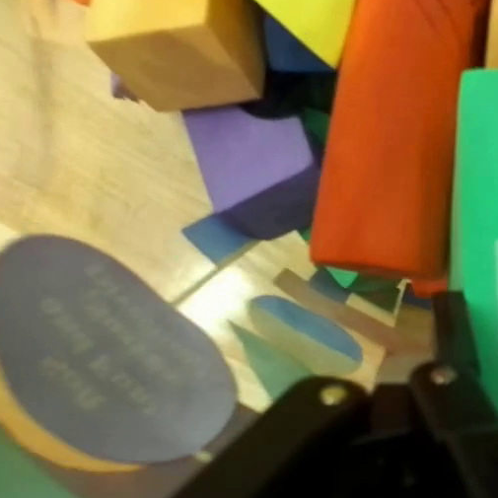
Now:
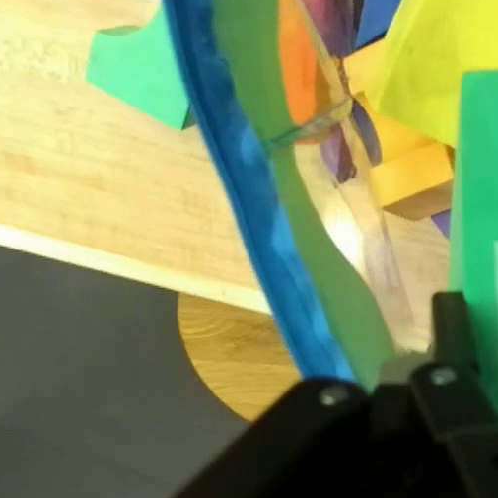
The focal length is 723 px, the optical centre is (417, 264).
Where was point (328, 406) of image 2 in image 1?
on the gripper
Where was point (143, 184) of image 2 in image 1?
out of view
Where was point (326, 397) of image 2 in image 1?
on the gripper
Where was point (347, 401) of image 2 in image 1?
on the gripper
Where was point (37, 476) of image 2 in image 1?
out of view
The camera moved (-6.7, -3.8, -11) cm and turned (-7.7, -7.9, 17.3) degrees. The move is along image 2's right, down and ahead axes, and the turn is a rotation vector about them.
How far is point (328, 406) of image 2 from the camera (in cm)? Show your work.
Same point in image 1: it moves with the camera, so can't triangulate
Depth by eye ≈ 11.3 cm
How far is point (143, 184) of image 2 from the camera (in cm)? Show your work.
Same point in image 1: out of view, so can't triangulate
Depth by eye ≈ 53.8 cm
